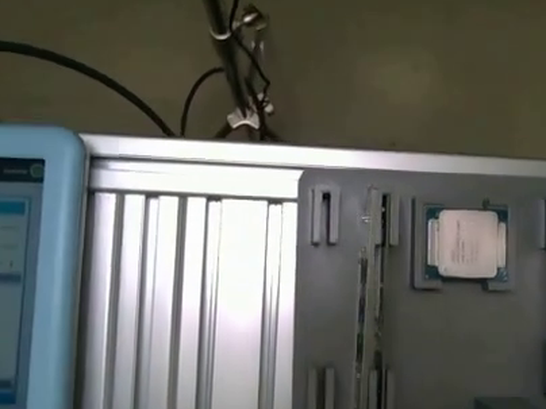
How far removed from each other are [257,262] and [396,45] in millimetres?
1049

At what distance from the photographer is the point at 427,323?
328 mm

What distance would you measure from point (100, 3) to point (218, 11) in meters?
0.905

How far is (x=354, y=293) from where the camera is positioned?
33.1 centimetres

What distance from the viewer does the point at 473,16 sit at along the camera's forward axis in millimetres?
1272

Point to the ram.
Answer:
[365,313]

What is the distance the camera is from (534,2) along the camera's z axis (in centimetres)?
127.7

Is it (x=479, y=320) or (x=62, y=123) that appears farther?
(x=62, y=123)

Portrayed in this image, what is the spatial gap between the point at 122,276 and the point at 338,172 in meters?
0.153

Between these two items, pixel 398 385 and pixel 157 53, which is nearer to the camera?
pixel 398 385

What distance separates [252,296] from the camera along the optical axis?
0.341m

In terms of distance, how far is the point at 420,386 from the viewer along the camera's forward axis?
32.2cm

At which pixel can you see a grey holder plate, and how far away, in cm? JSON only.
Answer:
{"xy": [422, 354], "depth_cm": 32.5}

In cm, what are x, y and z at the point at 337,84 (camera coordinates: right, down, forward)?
(15.0, -27.5, 124.8)

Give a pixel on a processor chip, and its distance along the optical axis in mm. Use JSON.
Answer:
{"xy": [464, 246], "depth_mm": 321}

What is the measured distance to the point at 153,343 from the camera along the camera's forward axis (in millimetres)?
337

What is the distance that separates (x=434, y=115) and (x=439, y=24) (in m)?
0.221

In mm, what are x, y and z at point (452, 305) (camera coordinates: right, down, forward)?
(115, 65, 329)

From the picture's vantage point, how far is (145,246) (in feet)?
1.139

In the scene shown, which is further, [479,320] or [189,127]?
[189,127]
